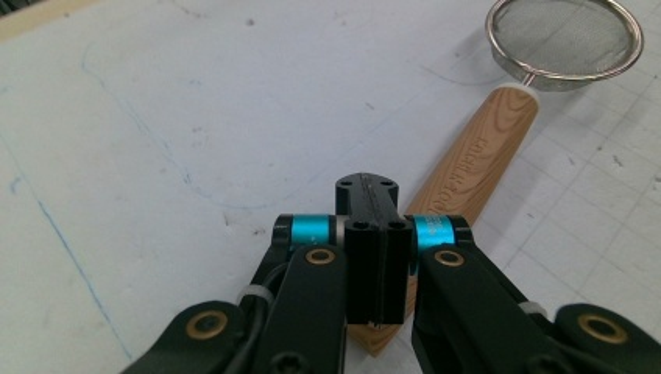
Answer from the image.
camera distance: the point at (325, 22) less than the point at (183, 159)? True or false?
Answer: False
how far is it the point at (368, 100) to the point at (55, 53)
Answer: About 189 millimetres
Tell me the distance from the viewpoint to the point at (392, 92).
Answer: About 176 millimetres
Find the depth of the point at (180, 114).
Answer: About 172 millimetres
